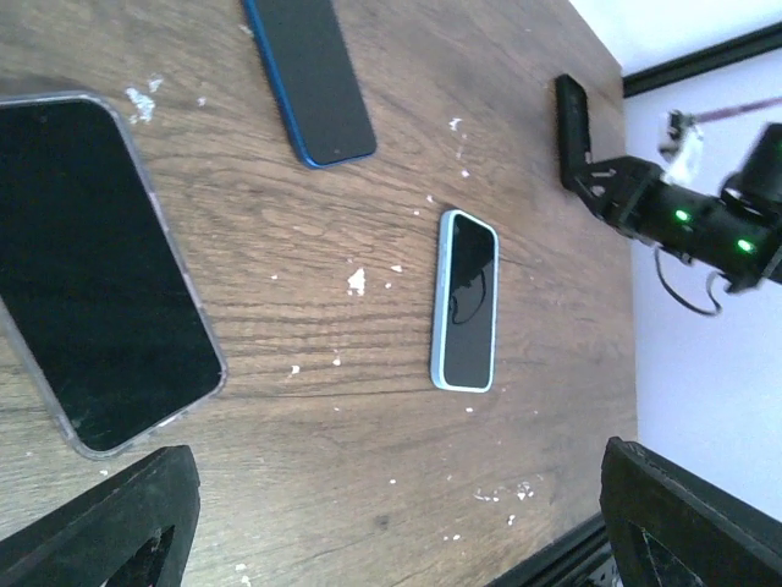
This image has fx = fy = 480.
Splitting the photo into two halves along a vertical line through the gripper, is the blue phone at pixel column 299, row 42 found in the left or right part?
left
Would tapping the phone case at pixel column 75, row 94 from the right move it closer to the middle of the image?
no
